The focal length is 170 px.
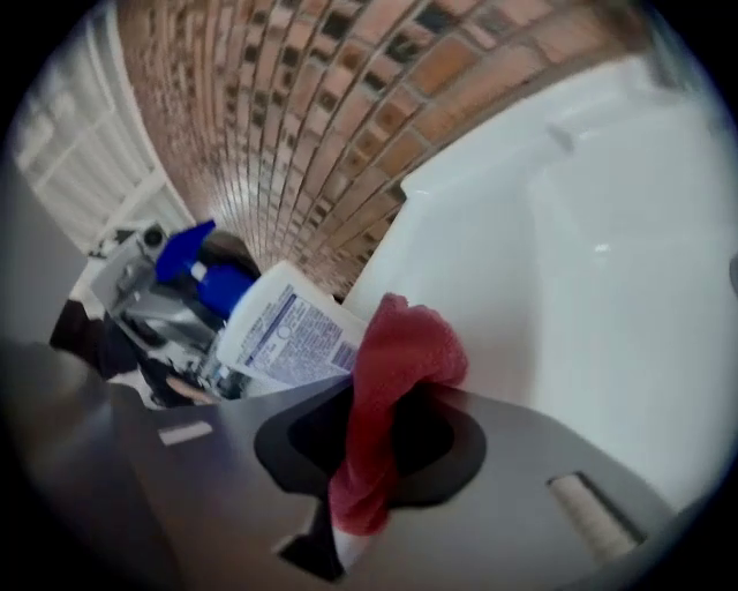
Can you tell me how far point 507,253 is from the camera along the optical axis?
0.117 meters

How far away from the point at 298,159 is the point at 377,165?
0.244 m

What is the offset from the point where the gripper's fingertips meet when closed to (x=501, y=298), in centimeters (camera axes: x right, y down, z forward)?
(9.8, -4.8, 0.0)

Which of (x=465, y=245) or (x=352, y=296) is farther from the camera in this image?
(x=352, y=296)

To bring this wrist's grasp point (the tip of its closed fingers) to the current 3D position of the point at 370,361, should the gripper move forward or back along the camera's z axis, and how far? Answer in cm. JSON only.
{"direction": "back", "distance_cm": 2.5}

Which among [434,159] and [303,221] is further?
[303,221]

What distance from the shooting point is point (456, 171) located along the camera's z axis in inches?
9.47

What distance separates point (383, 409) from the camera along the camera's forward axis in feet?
0.236

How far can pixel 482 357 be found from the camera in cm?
9.7

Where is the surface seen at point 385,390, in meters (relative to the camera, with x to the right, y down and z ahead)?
(0.006, 0.044, 0.072)

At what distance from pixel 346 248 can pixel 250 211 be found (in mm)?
617

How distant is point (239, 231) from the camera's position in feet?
3.827

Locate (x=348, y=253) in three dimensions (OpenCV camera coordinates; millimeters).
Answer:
(-96, -165, 732)

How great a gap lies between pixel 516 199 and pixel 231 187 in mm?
1081

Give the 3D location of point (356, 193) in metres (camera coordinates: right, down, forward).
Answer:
(-0.039, -0.267, 0.434)

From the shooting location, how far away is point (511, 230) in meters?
0.124

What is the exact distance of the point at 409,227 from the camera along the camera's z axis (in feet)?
0.879

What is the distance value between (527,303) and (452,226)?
134mm

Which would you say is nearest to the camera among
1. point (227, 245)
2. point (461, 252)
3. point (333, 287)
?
point (227, 245)

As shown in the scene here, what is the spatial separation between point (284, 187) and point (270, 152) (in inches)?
5.31

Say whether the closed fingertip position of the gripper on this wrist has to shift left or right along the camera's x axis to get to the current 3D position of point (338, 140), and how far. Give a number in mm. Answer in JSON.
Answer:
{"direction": "left", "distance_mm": 66}

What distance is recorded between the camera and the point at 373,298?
0.733 feet

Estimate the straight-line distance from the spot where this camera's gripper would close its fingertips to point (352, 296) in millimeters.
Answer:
145

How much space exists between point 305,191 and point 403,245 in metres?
0.449

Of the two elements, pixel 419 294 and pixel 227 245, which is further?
pixel 419 294

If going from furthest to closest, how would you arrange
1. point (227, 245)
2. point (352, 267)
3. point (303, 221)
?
point (352, 267), point (303, 221), point (227, 245)

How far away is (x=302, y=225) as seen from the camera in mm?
697
